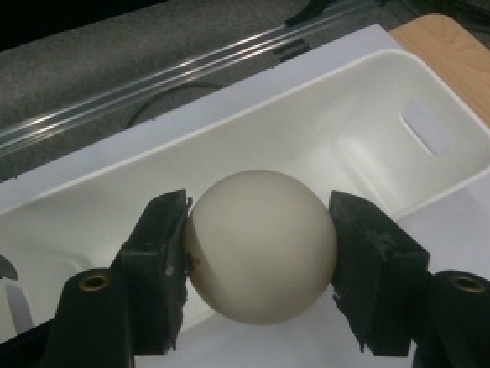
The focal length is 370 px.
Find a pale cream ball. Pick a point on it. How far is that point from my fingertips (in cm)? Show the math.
Where the fingertips would meet: pixel (249, 222), depth ≈ 11.2 cm
Pale cream ball: pixel (259, 231), depth ≈ 8.4 cm
Ahead = object depth - fingertip depth = 8.4 - 11.2 = -2.8 cm
Right of the fingertips ≈ 0.0 cm
Down from the fingertips ≈ 0.0 cm
Distance = √(ahead² + right² + down²) = √((-2.8)² + 0.0² + 0.0²) = 2.8 cm
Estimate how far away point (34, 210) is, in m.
0.196
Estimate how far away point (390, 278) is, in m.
0.071
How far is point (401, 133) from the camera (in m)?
0.258
